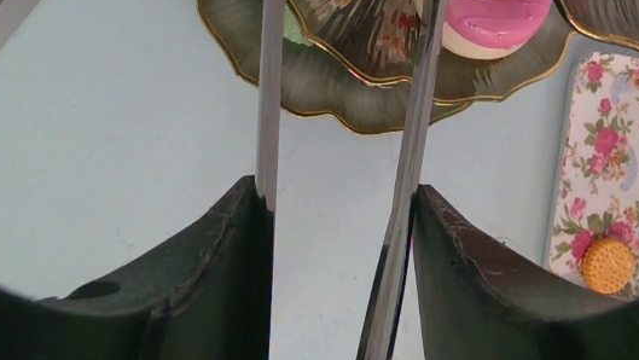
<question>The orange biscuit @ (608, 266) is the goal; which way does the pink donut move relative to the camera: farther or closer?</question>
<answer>farther</answer>
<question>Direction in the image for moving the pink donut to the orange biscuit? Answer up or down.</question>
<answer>down</answer>
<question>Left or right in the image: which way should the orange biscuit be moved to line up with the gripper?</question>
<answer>left</answer>
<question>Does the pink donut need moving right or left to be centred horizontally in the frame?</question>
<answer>left</answer>
